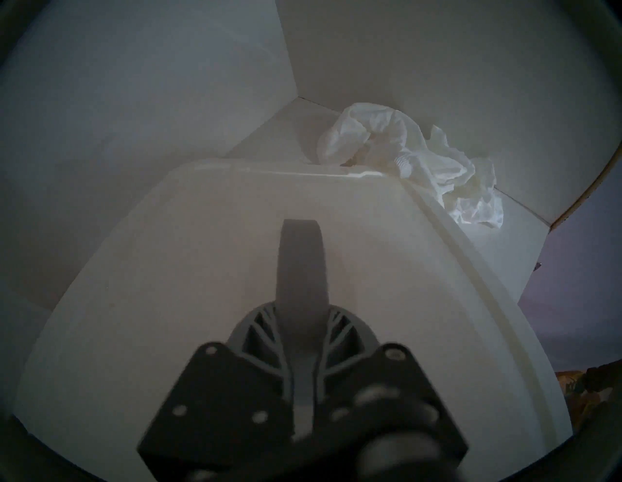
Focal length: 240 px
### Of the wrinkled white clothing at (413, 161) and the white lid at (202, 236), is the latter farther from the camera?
No

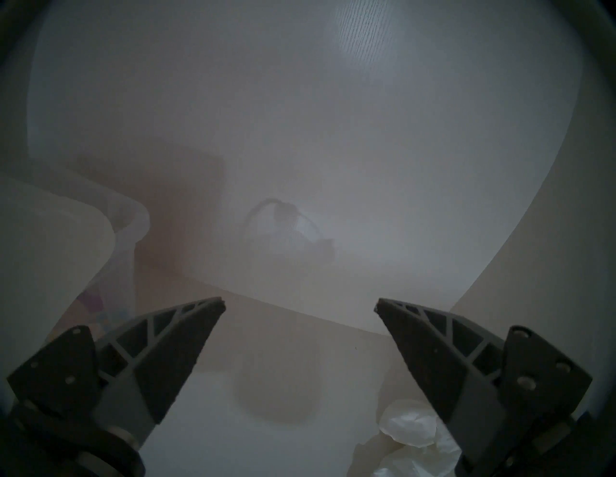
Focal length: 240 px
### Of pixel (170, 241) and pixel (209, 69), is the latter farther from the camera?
No

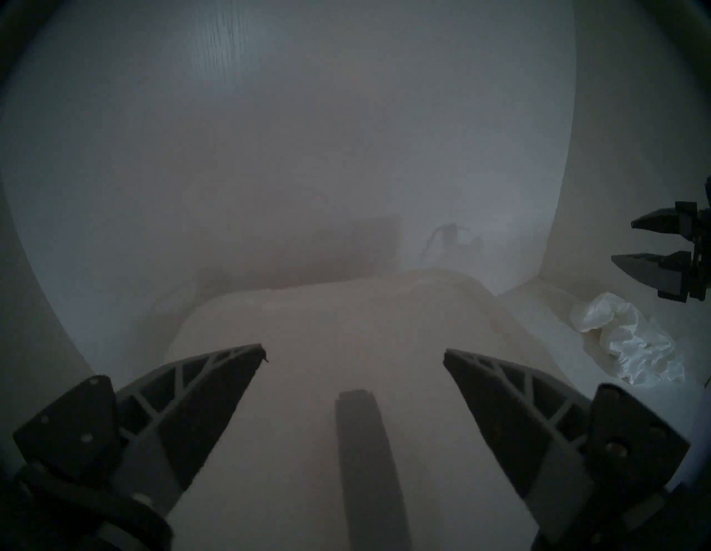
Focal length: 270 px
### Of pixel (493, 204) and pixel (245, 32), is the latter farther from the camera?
No

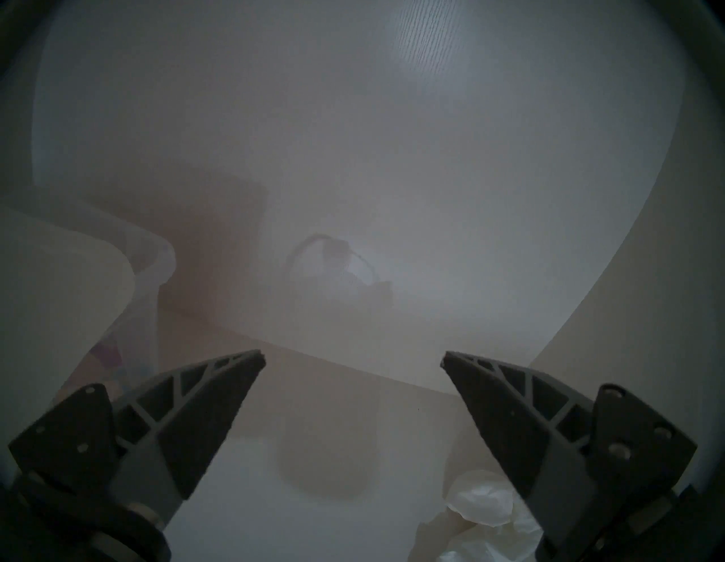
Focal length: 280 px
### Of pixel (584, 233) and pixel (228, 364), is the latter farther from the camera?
No

